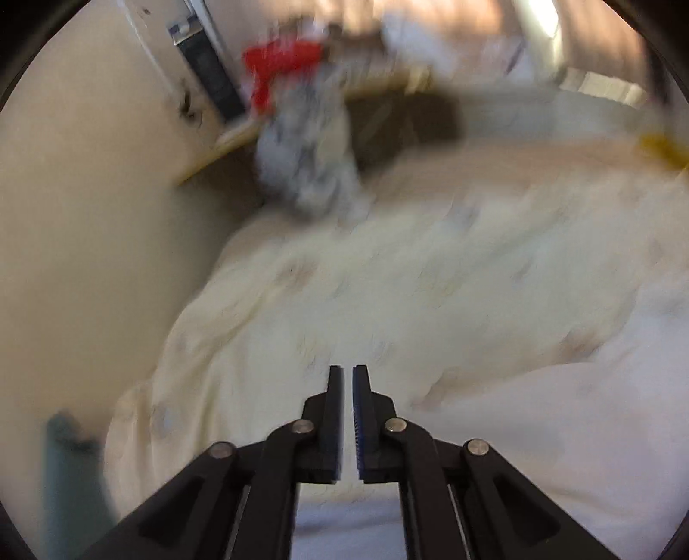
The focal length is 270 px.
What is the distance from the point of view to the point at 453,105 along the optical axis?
26.11 inches

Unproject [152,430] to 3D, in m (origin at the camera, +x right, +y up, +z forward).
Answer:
(-0.260, -0.177, 0.257)

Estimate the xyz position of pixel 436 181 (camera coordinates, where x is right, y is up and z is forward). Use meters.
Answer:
(0.174, 0.223, 0.443)

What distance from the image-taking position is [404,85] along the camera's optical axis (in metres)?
0.409

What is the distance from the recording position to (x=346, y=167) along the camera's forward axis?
0.410 metres

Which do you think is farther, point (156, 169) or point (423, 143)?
point (423, 143)

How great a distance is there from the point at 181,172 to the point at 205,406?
65.2 centimetres

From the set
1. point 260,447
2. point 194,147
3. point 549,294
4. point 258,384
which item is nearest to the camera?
point 260,447

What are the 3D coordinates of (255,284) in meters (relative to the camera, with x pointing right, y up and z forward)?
(-0.147, 0.026, 0.421)

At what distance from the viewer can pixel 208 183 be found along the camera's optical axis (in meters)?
0.708

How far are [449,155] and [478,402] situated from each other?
1.648 ft

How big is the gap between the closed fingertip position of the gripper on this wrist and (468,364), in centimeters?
17.5

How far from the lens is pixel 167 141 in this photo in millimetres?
535

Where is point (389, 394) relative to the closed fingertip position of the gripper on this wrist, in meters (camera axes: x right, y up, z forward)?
(0.048, -0.064, 0.130)

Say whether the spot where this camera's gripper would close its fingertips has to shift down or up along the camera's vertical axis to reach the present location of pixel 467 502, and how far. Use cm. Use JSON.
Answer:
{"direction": "down", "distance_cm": 2.0}

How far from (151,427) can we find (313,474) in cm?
34.5

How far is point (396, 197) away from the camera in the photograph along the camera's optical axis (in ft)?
1.505

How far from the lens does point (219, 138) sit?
0.599m

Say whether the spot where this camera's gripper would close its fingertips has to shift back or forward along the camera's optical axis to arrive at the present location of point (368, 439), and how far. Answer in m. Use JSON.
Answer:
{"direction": "back", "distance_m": 0.056}

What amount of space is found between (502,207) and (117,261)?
0.689 m

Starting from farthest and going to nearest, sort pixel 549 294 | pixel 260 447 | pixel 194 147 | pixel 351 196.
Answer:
pixel 194 147 → pixel 351 196 → pixel 549 294 → pixel 260 447

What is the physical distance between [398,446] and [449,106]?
38.76 inches

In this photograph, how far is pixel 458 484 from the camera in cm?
6.0

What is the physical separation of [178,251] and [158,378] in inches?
14.61

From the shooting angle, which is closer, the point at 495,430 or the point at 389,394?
the point at 495,430

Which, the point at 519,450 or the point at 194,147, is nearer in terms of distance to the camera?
the point at 519,450

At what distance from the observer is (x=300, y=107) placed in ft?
1.100
